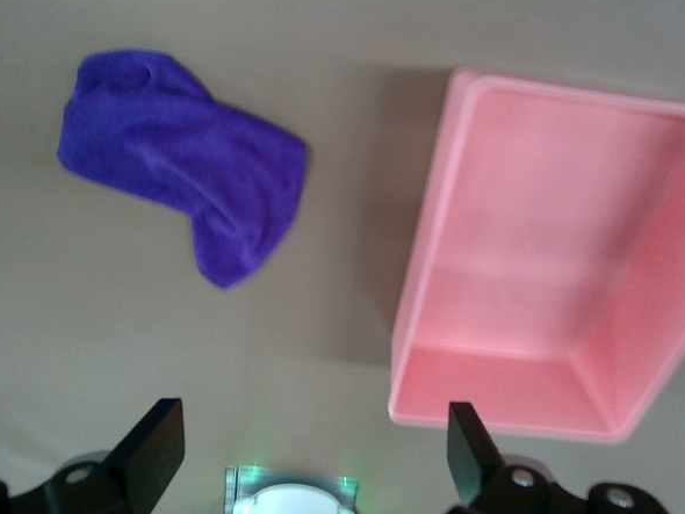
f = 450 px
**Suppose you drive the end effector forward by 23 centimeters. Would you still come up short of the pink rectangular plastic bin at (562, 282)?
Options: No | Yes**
Yes

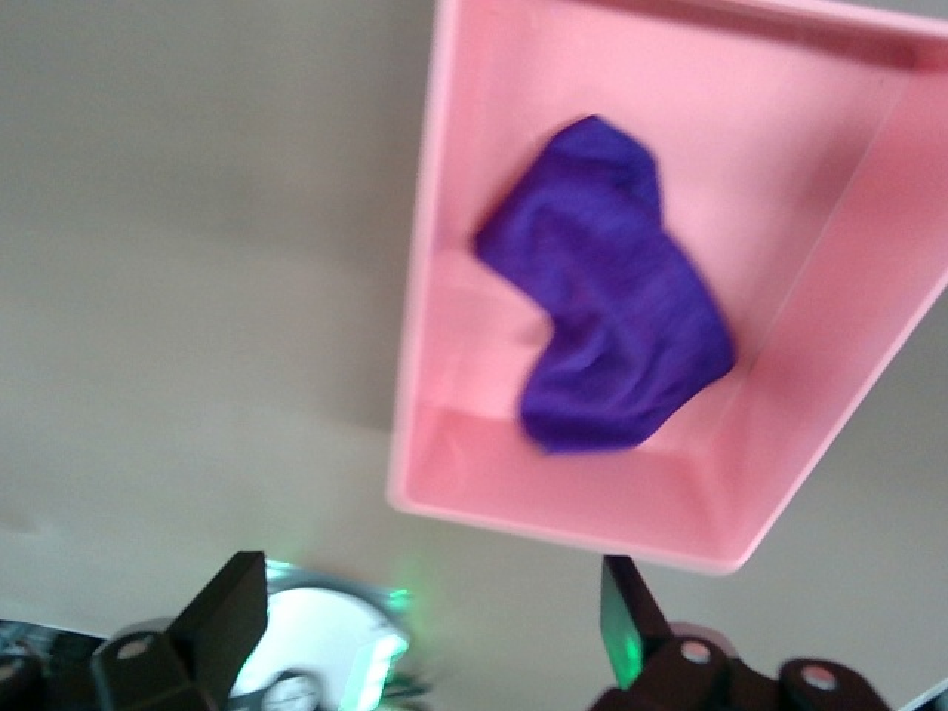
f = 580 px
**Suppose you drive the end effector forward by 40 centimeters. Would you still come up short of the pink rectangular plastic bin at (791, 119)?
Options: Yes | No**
No

